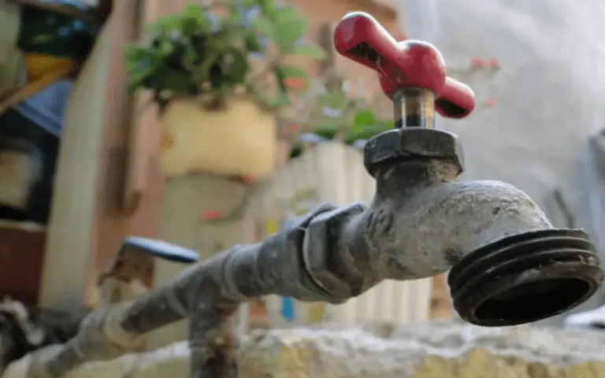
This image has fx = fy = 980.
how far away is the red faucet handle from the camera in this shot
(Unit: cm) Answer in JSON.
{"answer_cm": 25.2}
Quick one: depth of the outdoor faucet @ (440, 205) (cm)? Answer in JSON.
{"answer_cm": 23.5}
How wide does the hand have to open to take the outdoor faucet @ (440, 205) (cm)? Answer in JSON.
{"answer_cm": 5.1}
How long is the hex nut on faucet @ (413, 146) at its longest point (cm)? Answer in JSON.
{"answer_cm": 2.5}
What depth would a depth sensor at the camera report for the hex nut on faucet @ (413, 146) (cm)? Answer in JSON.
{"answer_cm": 24.6}
